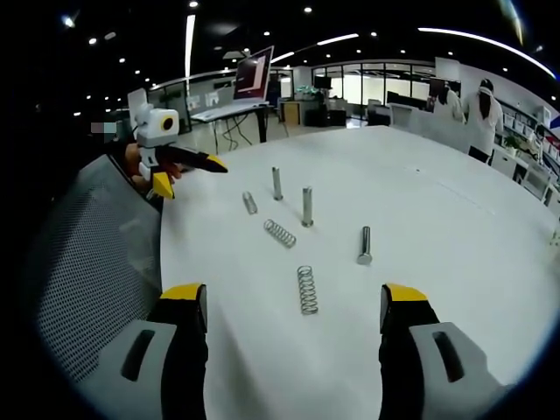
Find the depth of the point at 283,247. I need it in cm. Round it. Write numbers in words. Twenty-three centimetres.
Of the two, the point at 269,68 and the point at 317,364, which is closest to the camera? The point at 317,364.
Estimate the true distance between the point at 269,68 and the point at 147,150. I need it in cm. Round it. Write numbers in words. Fifty-seven centimetres.
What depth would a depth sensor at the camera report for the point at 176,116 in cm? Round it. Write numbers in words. Twenty-four centimetres.
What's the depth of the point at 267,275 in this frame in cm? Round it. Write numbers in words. Twenty centimetres.
